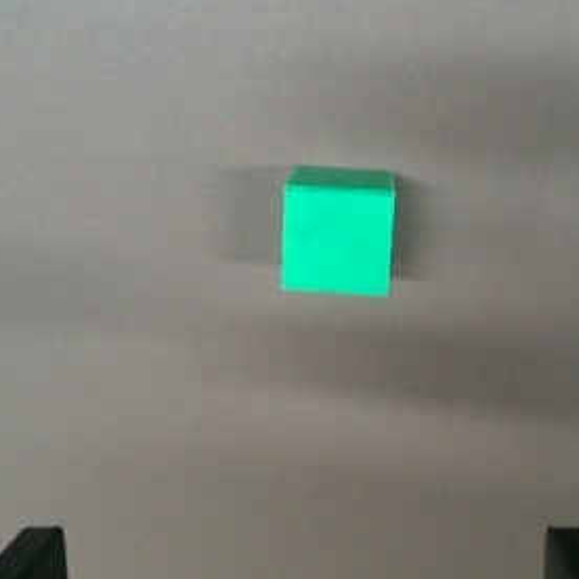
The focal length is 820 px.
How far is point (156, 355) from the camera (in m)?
0.307
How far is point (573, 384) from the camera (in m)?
0.304
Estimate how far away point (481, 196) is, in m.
0.283
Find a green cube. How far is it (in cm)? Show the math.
Pixel: (342, 233)
Opposite edges: (334, 293), (342, 169)
Size in the image = √((342 − 334)² + (293 − 169)²) = 124 px
Actual size ≈ 4.1 cm
Distance from the camera = focal length × actual size / size in the image = 820 × 4.1 / 124 = 27.1 cm
